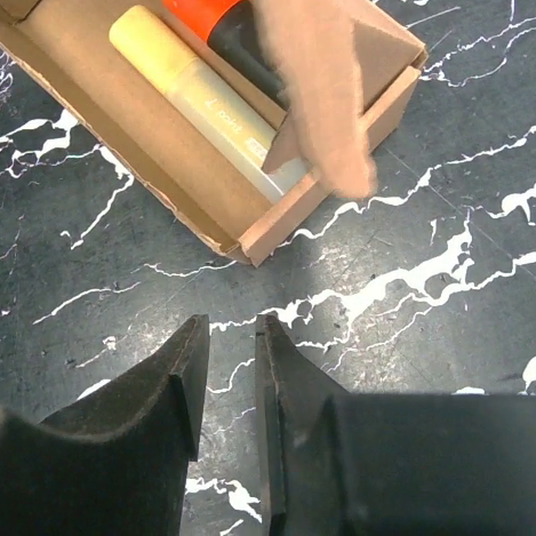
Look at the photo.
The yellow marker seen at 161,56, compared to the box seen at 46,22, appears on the right side in the image.
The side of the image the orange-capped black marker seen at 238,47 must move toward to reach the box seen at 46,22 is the left.
